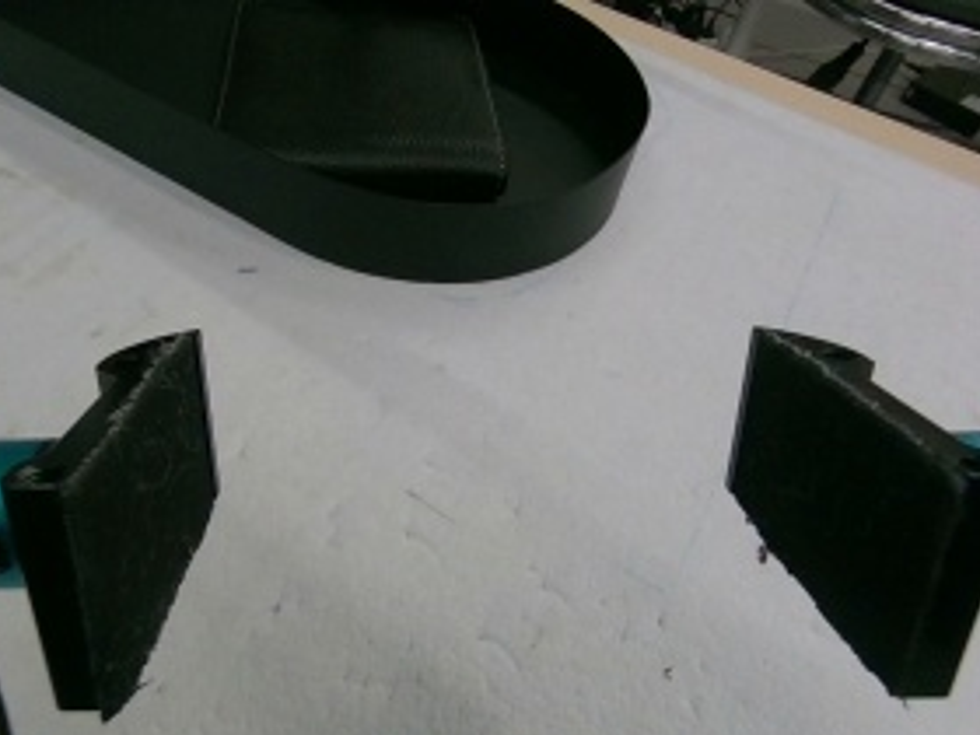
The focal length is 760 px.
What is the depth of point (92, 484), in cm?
7.4
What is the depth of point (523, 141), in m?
0.289
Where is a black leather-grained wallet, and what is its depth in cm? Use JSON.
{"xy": [355, 78], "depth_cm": 27.3}
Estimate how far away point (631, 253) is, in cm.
25.6
